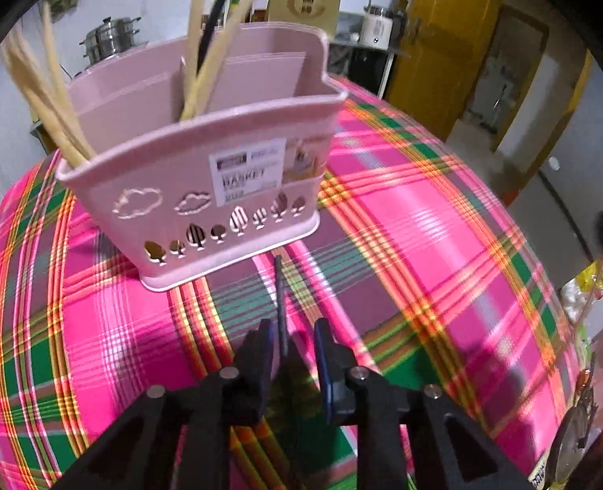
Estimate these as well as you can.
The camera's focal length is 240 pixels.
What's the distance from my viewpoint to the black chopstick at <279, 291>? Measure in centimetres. About 15.9 cm.
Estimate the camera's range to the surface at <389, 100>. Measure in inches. Roughly 47.2 in.
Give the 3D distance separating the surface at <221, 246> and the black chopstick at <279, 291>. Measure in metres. The distance is about 0.049 m.
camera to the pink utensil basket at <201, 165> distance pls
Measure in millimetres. Maybe 98 mm.
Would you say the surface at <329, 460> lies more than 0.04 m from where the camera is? yes
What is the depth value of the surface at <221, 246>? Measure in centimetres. The camera is 15.5 cm from the surface at <221, 246>.
